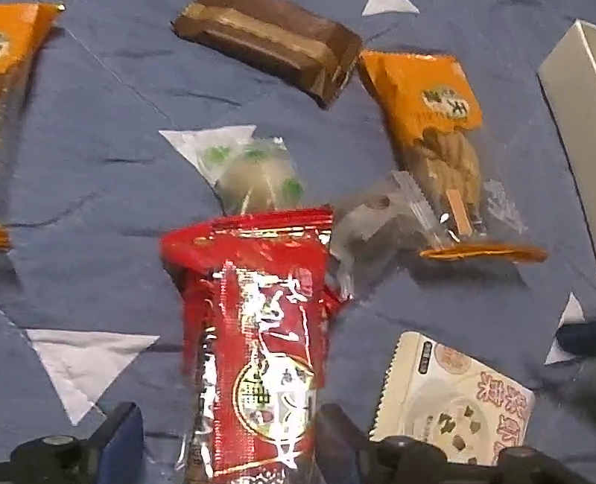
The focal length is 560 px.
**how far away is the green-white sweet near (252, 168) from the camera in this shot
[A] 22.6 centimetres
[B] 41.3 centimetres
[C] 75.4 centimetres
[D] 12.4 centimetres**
A

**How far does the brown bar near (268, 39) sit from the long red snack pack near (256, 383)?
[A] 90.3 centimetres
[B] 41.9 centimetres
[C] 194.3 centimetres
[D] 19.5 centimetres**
D

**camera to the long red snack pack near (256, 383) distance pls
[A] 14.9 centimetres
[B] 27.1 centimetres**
A

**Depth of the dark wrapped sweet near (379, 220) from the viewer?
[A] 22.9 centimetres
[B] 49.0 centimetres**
A

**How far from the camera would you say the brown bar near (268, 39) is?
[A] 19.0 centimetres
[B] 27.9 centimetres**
B

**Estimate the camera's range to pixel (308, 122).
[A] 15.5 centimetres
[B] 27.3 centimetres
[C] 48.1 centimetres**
B

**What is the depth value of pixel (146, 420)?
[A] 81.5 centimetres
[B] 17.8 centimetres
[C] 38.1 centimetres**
B

